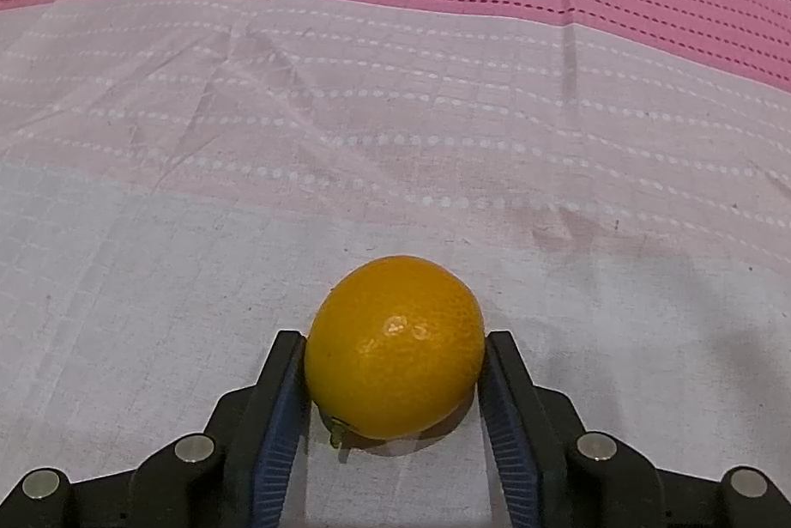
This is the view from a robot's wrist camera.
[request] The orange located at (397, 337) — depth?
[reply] It's roughly 0.097 meters from the lens.
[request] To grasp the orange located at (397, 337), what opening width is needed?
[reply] Something like 0.035 meters.
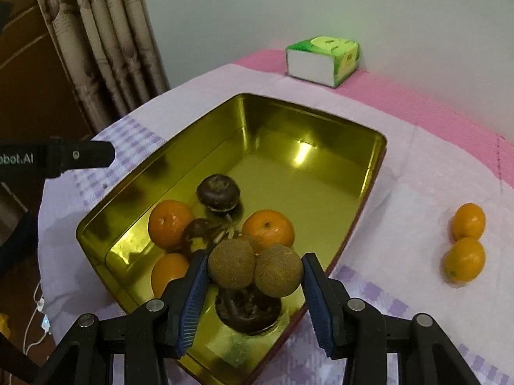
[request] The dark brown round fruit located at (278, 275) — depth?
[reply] It's roughly 0.103 meters from the lens.
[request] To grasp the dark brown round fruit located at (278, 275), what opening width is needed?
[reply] Something like 0.022 meters.
